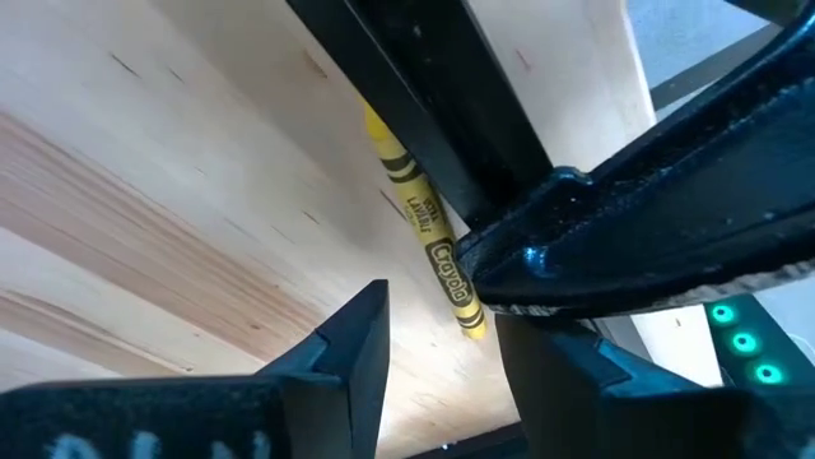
Q: What distance is the black frame rail at (420, 103) from the robot's fingertips?
A: about 6 cm
Q: Which ways, and how much each, should the gripper shift so its fingertips land on the yellow crayon at (418, 218)?
A: 1 cm left, 2 cm up, 0 cm back
